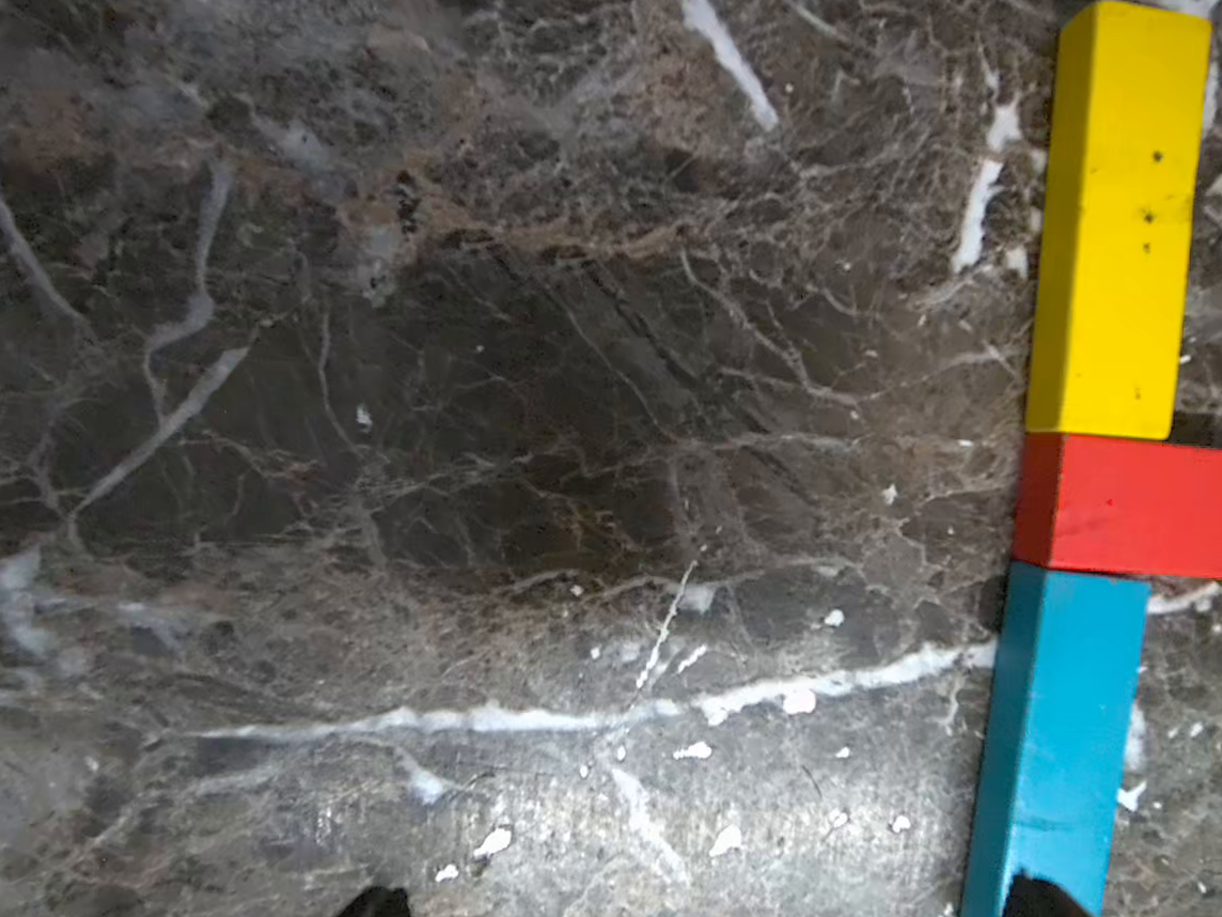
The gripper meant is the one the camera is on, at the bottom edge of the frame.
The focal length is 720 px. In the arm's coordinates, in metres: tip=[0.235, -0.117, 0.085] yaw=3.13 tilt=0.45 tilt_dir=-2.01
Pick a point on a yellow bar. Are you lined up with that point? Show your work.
Yellow bar: at (1131, 55)
Going straight down, the gripper lands at: (636, 719)
Offset right in the image ≈ 0.109 m
Offset up in the image ≈ 0.140 m
Image right, in the arm's axes = (cos(yaw), sin(yaw)) = (cos(3.13), sin(3.13)) = (-1.000, 0.012)
Image up, in the arm's axes = (-sin(yaw), cos(yaw)) = (-0.012, -1.000)
Move = offset right * image right + offset up * image up = 0.109 * (-1.000, 0.012) + 0.140 * (-0.012, -1.000) = (-0.111, -0.139) m
Goal = tip + move = (0.235, -0.117) + (-0.111, -0.139) = (0.124, -0.256) m
Length of the move = sqrt((-0.111)^2 + (-0.139)^2) = 0.178 m
Lined up (within 0.02 m)? 0.178 >= 0.02, so no
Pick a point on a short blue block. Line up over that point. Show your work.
Short blue block: at (1067, 669)
Going straight down, the gripper lands at: (636, 719)
Offset right in the image ≈ 0.100 m
Offset up in the image ≈ 0.010 m
Image right, in the arm's axes = (cos(yaw), sin(yaw)) = (cos(3.13), sin(3.13)) = (-1.000, 0.012)
Image up, in the arm's axes = (-sin(yaw), cos(yaw)) = (-0.012, -1.000)
Move = offset right * image right + offset up * image up = 0.100 * (-1.000, 0.012) + 0.010 * (-0.012, -1.000) = (-0.100, -0.009) m
Goal = tip + move = (0.235, -0.117) + (-0.100, -0.009) = (0.135, -0.126) m
Length of the move = sqrt((-0.100)^2 + (-0.009)^2) = 0.100 m
Already lined up (within 0.02 m)? 0.100 >= 0.02, so no
